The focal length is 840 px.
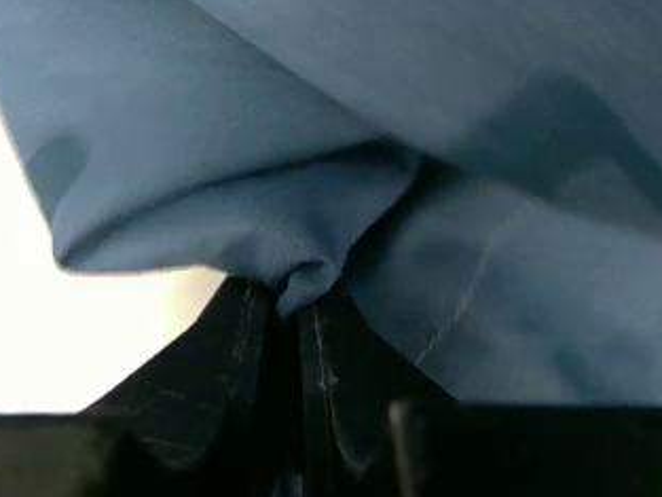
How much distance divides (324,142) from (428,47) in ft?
0.072

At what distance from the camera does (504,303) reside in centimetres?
15.5

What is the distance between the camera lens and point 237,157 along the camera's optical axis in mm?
127

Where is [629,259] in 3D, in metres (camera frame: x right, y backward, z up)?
(0.061, -0.174, -0.002)

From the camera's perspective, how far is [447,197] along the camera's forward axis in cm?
15.0

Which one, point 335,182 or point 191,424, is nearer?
point 191,424

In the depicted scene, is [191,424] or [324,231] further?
[324,231]

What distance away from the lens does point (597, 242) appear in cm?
16.9

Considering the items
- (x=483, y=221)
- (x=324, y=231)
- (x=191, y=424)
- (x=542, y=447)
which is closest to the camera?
(x=542, y=447)

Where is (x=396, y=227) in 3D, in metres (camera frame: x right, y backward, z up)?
(0.011, -0.145, 0.004)

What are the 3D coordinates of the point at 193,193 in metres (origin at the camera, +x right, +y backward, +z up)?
(-0.021, -0.129, 0.009)

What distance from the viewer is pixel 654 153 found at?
0.451 ft

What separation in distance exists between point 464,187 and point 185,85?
0.054 metres

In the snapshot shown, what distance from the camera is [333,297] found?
0.397ft

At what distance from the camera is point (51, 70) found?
13.1 centimetres

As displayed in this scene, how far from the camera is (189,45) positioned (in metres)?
0.128

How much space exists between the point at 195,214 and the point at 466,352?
0.178 ft

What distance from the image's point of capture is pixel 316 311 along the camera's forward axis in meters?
0.113

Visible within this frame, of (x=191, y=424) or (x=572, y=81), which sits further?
(x=572, y=81)

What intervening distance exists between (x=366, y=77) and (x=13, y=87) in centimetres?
5.8

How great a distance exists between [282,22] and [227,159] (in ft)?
0.074

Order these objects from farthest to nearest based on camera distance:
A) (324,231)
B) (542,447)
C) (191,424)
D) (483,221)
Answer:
(483,221), (324,231), (191,424), (542,447)
